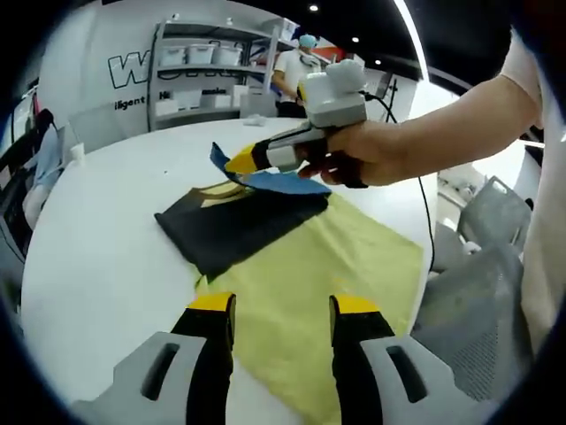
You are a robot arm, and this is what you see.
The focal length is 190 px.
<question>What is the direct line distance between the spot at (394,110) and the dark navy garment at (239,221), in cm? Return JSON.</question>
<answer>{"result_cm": 583.3}</answer>
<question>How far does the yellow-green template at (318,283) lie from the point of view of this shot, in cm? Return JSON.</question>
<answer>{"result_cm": 22.8}</answer>
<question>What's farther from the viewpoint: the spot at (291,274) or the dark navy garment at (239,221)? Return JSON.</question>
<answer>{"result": "dark navy garment at (239,221)"}</answer>
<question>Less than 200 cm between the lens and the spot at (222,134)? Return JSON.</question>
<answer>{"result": true}</answer>
